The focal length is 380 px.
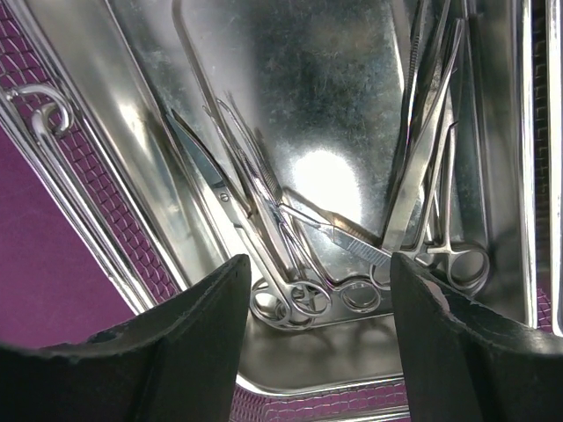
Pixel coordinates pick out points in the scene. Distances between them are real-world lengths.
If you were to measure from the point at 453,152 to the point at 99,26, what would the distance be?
0.547 feet

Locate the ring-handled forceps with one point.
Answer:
(449,249)

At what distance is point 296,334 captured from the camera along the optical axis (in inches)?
9.73

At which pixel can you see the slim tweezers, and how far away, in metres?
(420, 162), 0.169 metres

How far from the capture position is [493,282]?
204 millimetres

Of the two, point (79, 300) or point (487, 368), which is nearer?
point (487, 368)

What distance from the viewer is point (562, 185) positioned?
0.13m

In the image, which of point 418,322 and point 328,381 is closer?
point 418,322

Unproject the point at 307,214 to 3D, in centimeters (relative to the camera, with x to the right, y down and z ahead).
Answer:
(1.5, 0.2, 20.7)

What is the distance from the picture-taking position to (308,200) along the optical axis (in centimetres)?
20.2

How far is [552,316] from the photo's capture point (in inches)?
6.33

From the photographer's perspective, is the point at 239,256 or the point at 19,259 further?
the point at 19,259

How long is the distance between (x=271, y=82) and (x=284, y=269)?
106 millimetres

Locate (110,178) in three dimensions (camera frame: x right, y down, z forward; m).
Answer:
(-0.066, -0.012, 0.155)

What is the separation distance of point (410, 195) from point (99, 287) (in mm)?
205

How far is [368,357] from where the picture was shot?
0.722ft

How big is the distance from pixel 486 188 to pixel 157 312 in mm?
166

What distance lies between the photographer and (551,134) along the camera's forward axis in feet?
0.41

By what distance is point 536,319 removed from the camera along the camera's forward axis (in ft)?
0.54
